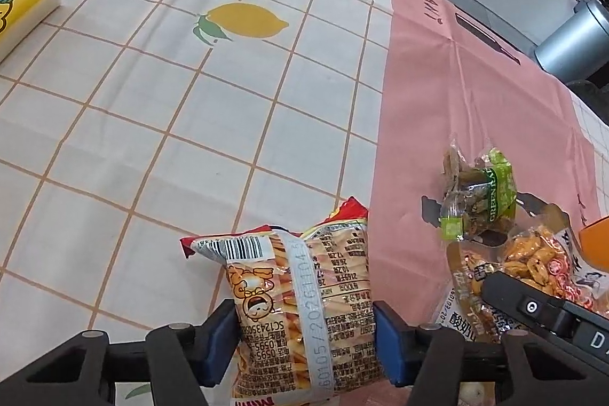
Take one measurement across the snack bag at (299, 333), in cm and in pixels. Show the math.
Real size ≈ 6.5 cm
Opposite edges: (274, 227), (316, 400)
Apparent size = sqrt((316 - 274)^2 + (400 - 227)^2) = 178 px
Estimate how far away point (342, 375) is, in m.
0.130
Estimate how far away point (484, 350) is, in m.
0.088
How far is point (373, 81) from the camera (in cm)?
27.1
